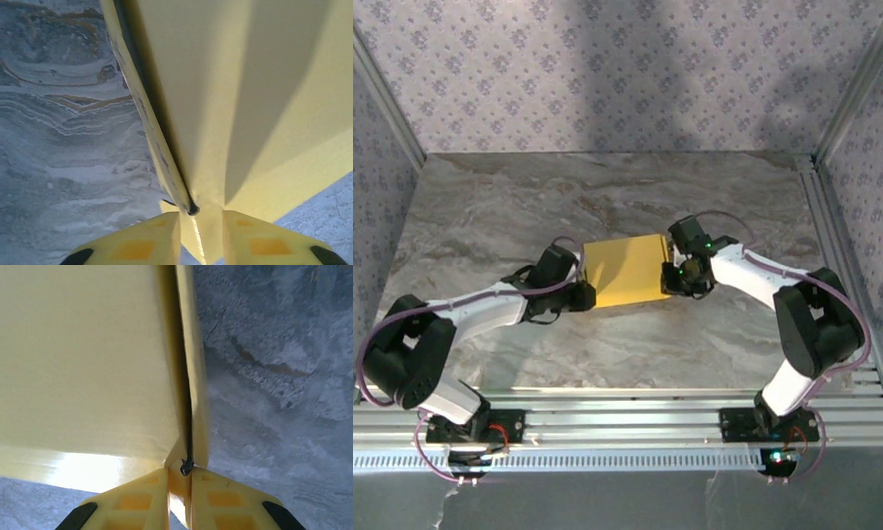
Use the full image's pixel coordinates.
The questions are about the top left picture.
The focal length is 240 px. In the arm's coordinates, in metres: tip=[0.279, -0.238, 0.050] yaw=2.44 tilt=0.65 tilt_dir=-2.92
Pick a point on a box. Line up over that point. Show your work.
Box: at (242, 80)
Spot straight below the gripper: (199, 224)
Gap right in the picture ≈ 0.017 m
Gap up in the picture ≈ 0.057 m
Picture right, in the arm's axes = (cos(yaw), sin(yaw)) = (cos(2.44), sin(2.44)) = (-0.764, 0.645)
Picture up, in the arm's axes = (-sin(yaw), cos(yaw)) = (-0.645, -0.764)
Move = gap right × picture right + gap up × picture up = 0.017 × (-0.764, 0.645) + 0.057 × (-0.645, -0.764) = (-0.050, -0.033) m
New position = tip + move = (0.279, -0.238) + (-0.050, -0.033) = (0.229, -0.271) m
Distance to move = √((-0.050)² + (-0.033)²) = 0.060 m
Lined up already (within 0.02 m)? 0.060 ≥ 0.02, so no
